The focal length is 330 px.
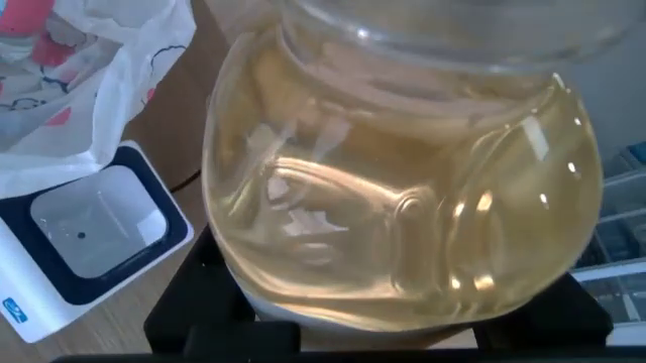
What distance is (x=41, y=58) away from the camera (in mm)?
273

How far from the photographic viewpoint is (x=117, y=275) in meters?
0.218

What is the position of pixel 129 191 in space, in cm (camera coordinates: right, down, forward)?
(-14.2, 0.9, 24.2)

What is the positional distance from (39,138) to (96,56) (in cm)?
12.2

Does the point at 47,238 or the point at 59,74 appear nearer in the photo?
the point at 47,238

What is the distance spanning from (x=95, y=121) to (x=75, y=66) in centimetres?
14.7

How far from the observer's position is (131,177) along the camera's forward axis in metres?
0.245

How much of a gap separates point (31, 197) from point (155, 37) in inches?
5.00

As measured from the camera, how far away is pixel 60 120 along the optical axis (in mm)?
215

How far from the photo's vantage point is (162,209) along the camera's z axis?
25.5 cm

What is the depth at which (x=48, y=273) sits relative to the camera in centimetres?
19.3

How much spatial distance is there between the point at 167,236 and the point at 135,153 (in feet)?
0.225

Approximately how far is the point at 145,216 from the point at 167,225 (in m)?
0.017

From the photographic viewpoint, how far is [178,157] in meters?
0.341

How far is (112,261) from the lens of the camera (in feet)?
0.713

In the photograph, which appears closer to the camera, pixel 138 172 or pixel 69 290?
pixel 69 290

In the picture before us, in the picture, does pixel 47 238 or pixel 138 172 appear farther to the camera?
pixel 138 172

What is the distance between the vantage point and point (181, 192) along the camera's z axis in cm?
33.2

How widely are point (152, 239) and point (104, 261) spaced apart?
1.36 inches

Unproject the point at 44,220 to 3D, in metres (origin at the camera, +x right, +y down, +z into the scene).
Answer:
(-0.168, 0.026, 0.198)

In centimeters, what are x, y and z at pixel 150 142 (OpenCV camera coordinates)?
(-16.9, -3.5, 32.5)
